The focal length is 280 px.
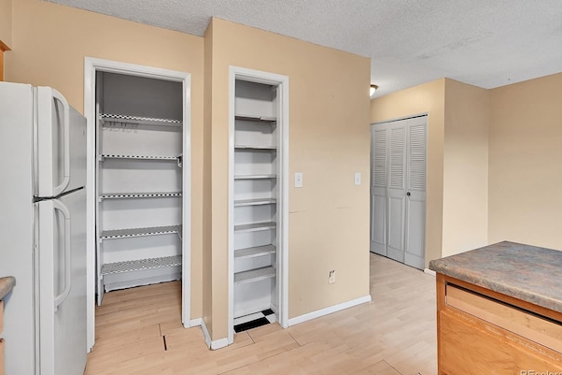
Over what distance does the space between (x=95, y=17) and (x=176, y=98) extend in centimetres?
130

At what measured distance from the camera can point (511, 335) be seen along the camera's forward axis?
3.49 feet

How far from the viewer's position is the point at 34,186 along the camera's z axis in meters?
1.17

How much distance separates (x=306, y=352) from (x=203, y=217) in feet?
4.38

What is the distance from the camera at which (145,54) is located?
85.5 inches

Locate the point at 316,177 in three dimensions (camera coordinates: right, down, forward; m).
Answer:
(0.32, -0.10, 2.56)

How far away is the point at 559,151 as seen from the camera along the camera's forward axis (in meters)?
3.23

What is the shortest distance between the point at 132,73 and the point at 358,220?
2385mm

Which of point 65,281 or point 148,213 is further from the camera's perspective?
point 148,213

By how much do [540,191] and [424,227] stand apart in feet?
4.57

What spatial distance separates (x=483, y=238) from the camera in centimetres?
390

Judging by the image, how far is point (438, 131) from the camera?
3501mm

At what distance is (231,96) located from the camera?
213cm

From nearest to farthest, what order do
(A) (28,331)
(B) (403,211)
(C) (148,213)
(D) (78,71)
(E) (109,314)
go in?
(A) (28,331), (D) (78,71), (E) (109,314), (C) (148,213), (B) (403,211)

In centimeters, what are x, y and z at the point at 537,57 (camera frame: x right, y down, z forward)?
(262, -133, 281)

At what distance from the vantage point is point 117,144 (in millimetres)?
3041

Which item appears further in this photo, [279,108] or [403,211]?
[403,211]

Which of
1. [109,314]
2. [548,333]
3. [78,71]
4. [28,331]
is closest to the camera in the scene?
[548,333]

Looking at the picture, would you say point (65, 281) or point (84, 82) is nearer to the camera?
point (65, 281)

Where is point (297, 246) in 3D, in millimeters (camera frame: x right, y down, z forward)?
(148, 525, 2494)

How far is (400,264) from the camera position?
13.2 feet

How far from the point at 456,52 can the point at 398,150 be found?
1.58m

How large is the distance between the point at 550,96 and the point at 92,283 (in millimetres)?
5122
